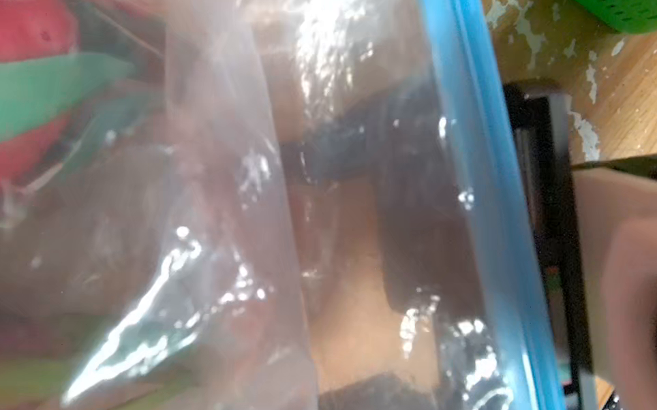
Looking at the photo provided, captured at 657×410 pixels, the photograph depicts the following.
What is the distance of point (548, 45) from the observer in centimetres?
28.7

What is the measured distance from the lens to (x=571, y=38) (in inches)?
11.61

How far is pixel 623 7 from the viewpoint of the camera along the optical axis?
0.938 feet

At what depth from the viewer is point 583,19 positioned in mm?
301

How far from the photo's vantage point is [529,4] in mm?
283
